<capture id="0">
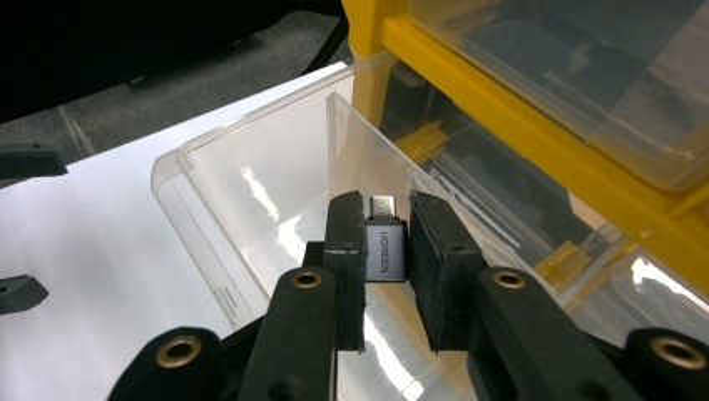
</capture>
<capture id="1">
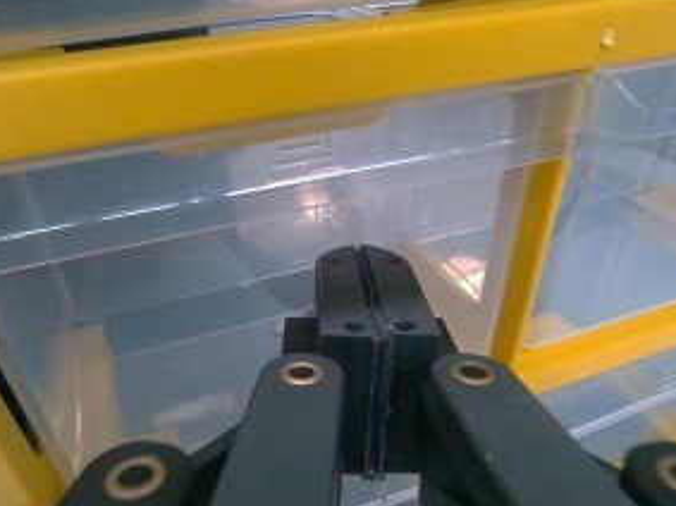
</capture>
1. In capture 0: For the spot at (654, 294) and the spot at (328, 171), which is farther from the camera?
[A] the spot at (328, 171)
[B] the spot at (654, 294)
A
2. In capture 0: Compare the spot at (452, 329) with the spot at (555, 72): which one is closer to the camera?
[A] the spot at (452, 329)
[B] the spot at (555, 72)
A
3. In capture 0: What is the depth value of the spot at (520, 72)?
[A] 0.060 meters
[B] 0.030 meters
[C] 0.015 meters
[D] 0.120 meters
D
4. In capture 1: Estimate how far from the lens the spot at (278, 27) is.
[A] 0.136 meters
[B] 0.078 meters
B
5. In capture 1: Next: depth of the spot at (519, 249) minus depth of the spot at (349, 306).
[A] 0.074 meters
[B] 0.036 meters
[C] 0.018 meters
B
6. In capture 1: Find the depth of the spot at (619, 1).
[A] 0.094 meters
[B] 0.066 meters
A
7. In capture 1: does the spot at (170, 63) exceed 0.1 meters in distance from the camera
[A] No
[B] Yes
A
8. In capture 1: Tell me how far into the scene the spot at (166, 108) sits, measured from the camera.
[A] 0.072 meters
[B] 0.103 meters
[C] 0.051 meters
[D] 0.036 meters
A
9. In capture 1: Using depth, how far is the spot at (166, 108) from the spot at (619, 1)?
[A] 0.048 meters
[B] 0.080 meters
B
